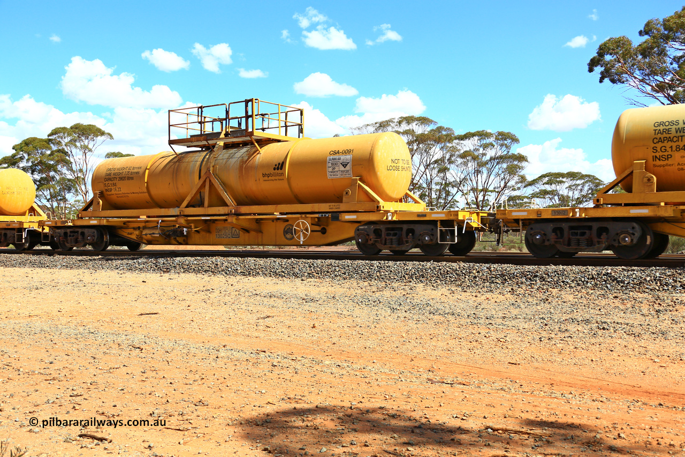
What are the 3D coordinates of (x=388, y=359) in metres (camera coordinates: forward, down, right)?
(6.36, 1.51, 0.53)

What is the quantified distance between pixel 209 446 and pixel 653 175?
10943 mm

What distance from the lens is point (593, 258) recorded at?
482 inches

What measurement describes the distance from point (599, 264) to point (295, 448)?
32.4ft

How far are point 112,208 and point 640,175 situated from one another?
17598 mm

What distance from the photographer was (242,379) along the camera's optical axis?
5.42m

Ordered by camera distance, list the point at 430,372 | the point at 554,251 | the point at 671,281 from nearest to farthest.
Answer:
the point at 430,372 < the point at 671,281 < the point at 554,251

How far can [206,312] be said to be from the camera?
9297 millimetres

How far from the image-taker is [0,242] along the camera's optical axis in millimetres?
23109

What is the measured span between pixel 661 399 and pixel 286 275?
9.24 metres

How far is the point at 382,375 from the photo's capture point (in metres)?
5.64

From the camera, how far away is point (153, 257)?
55.3 ft

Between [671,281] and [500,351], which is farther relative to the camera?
[671,281]

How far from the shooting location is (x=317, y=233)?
52.9 feet

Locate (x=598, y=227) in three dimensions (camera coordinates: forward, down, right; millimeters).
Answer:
(12055, -12, 5583)

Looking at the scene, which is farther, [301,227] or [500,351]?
[301,227]

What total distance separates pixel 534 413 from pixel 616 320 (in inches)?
162

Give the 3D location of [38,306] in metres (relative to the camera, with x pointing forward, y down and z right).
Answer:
(10.05, 1.42, -5.53)

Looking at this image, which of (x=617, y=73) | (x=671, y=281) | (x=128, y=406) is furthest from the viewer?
(x=617, y=73)

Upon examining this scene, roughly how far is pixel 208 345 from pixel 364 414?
3.21 metres

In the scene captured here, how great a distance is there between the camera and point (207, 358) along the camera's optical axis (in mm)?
6258

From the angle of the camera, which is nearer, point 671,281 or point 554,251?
point 671,281

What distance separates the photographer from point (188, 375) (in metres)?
5.49
